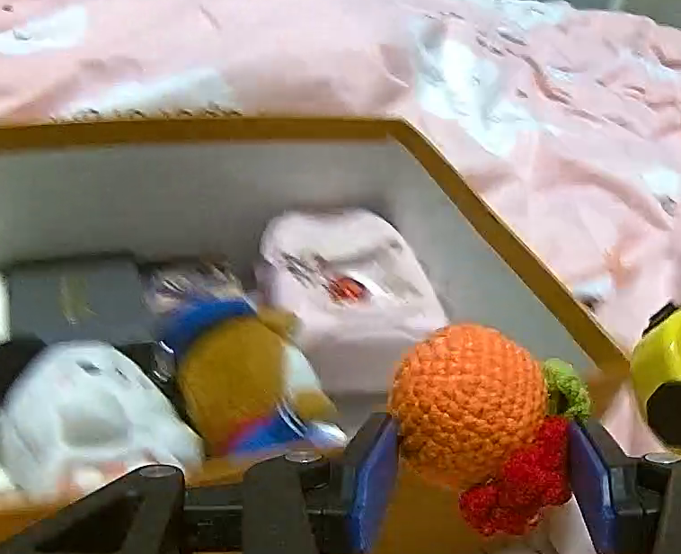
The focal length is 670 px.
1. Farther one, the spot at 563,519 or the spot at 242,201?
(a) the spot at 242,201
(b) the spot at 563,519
(a)
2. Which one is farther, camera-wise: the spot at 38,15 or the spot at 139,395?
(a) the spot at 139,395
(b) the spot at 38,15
(b)
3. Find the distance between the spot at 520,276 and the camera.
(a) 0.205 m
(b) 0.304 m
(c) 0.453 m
(b)
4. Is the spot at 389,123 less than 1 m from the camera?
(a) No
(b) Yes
(b)
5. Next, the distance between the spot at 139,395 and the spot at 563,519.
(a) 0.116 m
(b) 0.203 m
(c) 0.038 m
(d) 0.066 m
(b)
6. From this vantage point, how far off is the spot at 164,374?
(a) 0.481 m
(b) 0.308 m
(b)
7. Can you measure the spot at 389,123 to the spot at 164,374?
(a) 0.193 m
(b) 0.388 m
(a)
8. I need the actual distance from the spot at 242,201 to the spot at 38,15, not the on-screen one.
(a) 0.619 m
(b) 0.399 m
(b)
